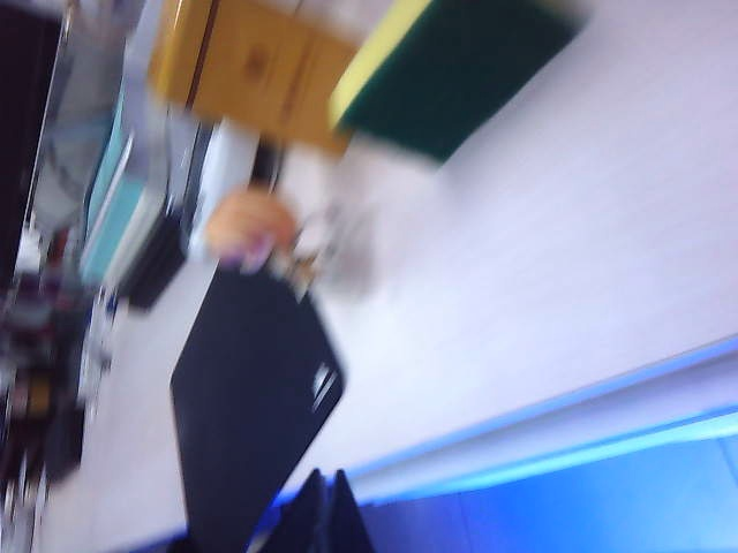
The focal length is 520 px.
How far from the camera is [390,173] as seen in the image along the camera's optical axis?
0.340 m

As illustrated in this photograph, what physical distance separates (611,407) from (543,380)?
0.104ft

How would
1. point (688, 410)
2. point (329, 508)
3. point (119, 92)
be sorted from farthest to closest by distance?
point (119, 92) > point (688, 410) > point (329, 508)

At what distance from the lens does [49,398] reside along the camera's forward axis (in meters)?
1.492

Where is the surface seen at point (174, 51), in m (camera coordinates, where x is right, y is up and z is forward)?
(-0.118, 0.132, 0.310)

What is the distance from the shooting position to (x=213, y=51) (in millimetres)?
318

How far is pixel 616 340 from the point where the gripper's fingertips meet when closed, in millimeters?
149

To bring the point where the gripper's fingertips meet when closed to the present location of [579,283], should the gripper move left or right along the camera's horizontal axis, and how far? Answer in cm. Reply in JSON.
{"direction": "right", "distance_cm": 9.4}

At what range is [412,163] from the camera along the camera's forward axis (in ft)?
1.059

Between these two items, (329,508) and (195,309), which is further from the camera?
(195,309)

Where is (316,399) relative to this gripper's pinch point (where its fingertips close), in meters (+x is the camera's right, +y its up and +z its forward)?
(-0.034, -0.052, 0.281)

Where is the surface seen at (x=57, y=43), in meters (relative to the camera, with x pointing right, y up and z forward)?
(-0.308, 0.224, 0.507)

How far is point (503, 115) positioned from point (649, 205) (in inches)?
3.71

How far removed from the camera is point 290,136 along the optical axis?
1.202ft

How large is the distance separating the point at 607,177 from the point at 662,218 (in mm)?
30

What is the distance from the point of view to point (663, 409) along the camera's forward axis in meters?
0.211

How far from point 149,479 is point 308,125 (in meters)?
0.574

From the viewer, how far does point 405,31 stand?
0.222m

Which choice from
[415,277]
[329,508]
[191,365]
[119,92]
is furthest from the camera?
[119,92]

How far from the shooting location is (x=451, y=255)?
28.5 centimetres

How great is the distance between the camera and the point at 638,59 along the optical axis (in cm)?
21.1

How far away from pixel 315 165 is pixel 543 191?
23.6 cm

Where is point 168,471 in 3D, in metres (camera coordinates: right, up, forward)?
(-0.252, -0.240, 0.642)

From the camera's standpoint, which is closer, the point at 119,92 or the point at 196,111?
the point at 196,111

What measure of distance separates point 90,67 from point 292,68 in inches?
19.51

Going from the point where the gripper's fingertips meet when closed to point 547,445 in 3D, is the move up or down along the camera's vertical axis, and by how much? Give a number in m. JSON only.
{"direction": "down", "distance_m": 0.045}

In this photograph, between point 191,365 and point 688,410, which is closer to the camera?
point 688,410
